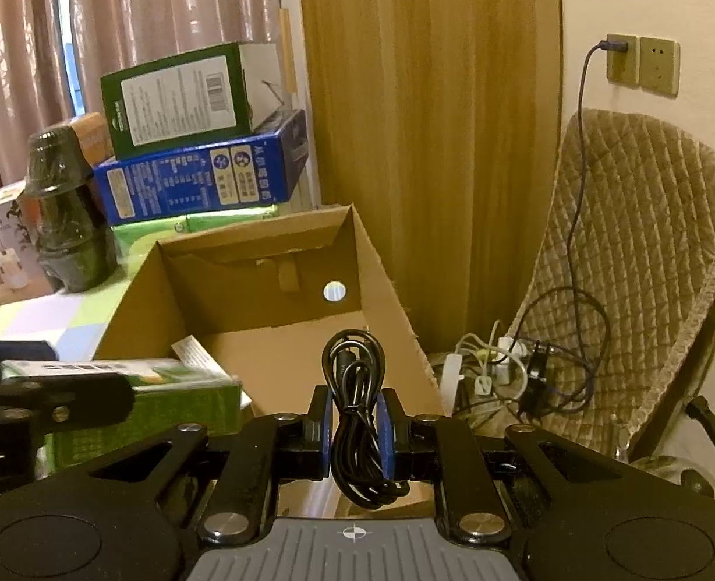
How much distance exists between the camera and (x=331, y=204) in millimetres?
781

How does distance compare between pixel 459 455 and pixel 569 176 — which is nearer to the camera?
pixel 459 455

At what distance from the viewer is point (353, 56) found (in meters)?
0.660

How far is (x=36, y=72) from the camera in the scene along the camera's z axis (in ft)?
3.672

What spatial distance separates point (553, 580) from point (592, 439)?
762 mm

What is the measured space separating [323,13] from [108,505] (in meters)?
0.742

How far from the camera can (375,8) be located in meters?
0.621

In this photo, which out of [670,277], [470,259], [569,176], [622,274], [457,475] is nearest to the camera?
[457,475]

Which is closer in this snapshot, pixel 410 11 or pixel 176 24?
pixel 410 11

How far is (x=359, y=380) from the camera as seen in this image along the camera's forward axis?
141 millimetres

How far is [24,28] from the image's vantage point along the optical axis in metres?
1.018

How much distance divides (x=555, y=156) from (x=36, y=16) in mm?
1733

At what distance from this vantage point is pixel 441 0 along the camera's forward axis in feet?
2.061

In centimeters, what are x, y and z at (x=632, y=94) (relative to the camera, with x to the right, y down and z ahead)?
(45.1, -32.2, 56.0)

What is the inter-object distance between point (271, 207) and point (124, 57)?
4.022ft

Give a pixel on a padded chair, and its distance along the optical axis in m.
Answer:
(646, 240), 0.535 m

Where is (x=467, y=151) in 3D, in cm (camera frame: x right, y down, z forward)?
(20.9, -26.3, 78.5)

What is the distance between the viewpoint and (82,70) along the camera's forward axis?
46.86 inches

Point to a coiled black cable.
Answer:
[355, 403]
